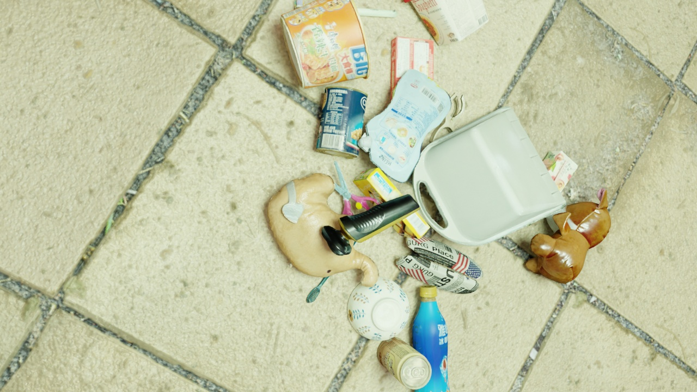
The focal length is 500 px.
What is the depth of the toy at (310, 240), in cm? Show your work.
Opposite edges: (309, 174), (367, 286)
Real size ≈ 21.4 cm
Size in pixels = √((367 − 309)² + (286 − 174)²) = 126 px
Depth = focal length × real size ÷ size in pixels = 500 × 21.4 ÷ 126 = 84.9 cm
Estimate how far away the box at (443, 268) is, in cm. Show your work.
Opposite edges: (406, 241), (481, 275)
Real size ≈ 15.2 cm
Size in pixels = √((481 − 406)² + (275 − 241)²) = 82 px
Depth = focal length × real size ÷ size in pixels = 500 × 15.2 ÷ 82 = 92.7 cm
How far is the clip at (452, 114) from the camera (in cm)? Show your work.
Opposite edges: (455, 95), (431, 142)
Real size ≈ 9.9 cm
Size in pixels = √((455 − 431)² + (142 − 95)²) = 53 px
Depth = focal length × real size ÷ size in pixels = 500 × 9.9 ÷ 53 = 93.4 cm
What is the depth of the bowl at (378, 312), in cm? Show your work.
Opposite edges: (346, 309), (409, 309)
Real size ≈ 11.1 cm
Size in pixels = 409 − 346 = 63 px
Depth = focal length × real size ÷ size in pixels = 500 × 11.1 ÷ 63 = 88.1 cm
